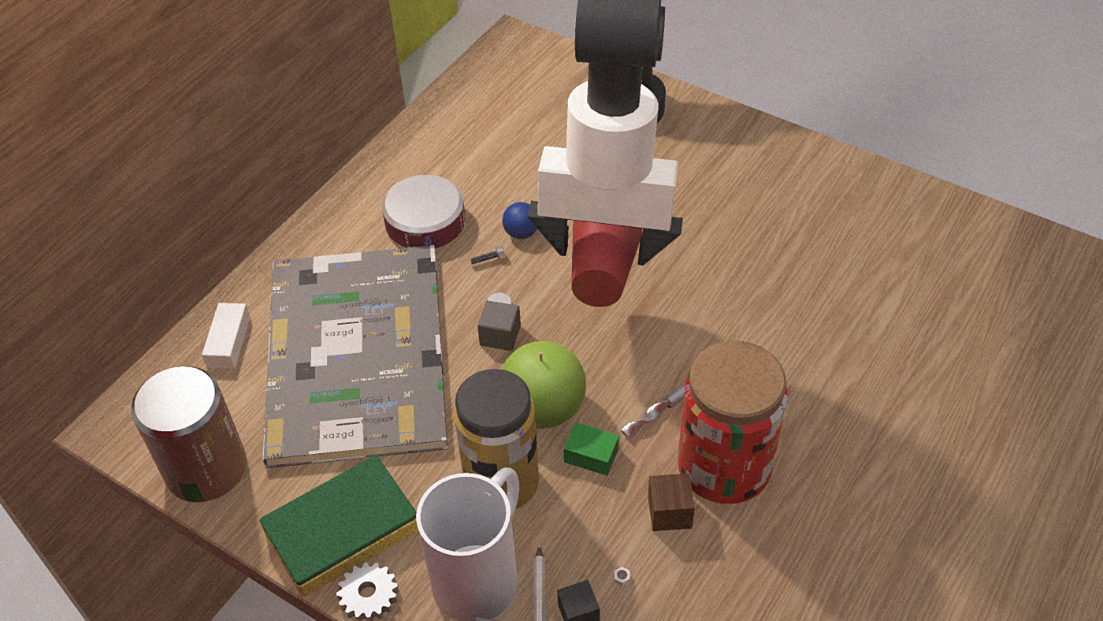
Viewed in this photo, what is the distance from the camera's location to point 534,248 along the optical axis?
4.145 ft

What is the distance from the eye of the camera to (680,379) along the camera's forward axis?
1.15 m

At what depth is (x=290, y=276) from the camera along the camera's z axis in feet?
4.03

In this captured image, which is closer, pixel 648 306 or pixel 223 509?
pixel 223 509

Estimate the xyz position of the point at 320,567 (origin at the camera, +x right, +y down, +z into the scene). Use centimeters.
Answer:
(-19.1, 21.2, 100.4)

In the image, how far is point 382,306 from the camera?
47.17 inches

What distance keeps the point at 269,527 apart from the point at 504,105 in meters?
0.60

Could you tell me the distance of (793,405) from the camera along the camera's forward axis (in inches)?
44.42

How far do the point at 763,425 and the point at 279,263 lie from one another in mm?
538

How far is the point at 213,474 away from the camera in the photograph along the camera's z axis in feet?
3.45

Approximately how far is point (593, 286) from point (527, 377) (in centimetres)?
10.4

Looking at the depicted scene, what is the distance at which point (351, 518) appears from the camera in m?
1.03

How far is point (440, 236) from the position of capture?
4.100 feet

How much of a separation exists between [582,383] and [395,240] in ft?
0.96

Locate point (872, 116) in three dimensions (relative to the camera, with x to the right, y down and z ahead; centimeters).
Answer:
(69.4, -42.0, 262.7)

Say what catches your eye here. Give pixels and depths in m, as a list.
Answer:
- bolt (489, 255): 1.245 m
- can (424, 212): 1.252 m

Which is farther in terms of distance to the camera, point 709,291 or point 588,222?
point 709,291

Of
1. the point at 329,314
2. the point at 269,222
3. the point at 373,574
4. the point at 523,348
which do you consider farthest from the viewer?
the point at 269,222
